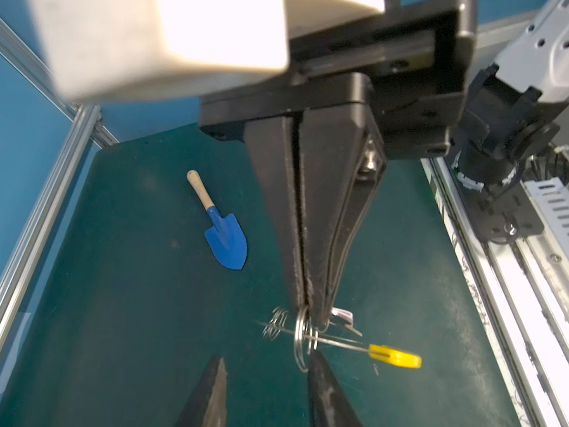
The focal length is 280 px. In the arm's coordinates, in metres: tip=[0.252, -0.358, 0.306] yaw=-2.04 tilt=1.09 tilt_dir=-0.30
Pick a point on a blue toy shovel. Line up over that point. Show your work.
Blue toy shovel: pixel (224, 235)
Where the gripper would land: (336, 397)
Error right in the image ≈ -0.150 m
Error up in the image ≈ 0.213 m
Image right, in the arm's axes = (cos(yaw), sin(yaw)) = (cos(-2.04), sin(-2.04)) = (-0.452, -0.892)
Image up, in the arm's axes = (-sin(yaw), cos(yaw)) = (0.892, -0.452)
Move = error right * image right + error up * image up = -0.150 * (-0.452, -0.892) + 0.213 * (0.892, -0.452) = (0.258, 0.038) m
Goal = tip + move = (0.252, -0.358) + (0.258, 0.038) = (0.510, -0.320) m
Length of the move = sqrt(0.258^2 + 0.038^2) = 0.261 m
Lined up before moving (within 0.02 m)? 0.261 >= 0.02, so no
